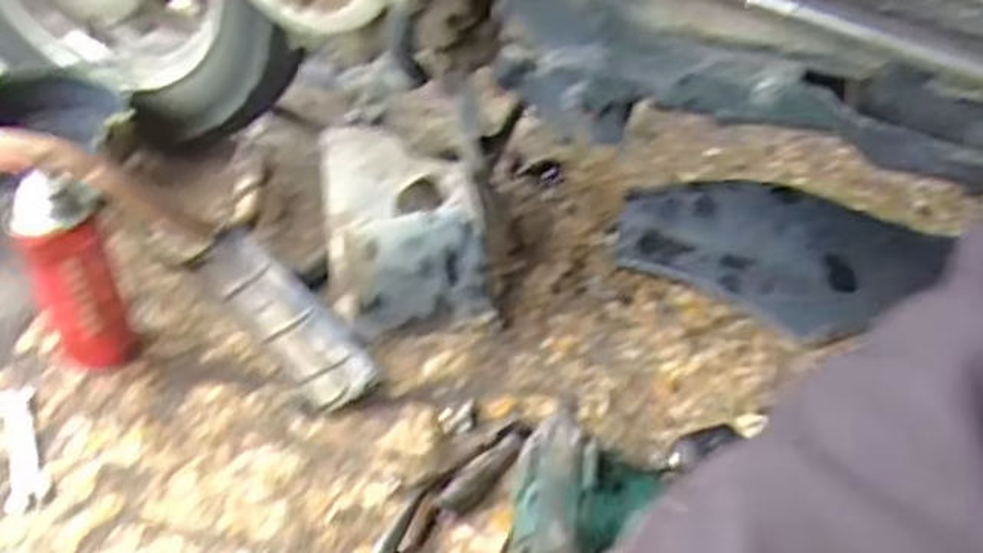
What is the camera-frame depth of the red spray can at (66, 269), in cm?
72.9
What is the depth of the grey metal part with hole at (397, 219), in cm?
85.6
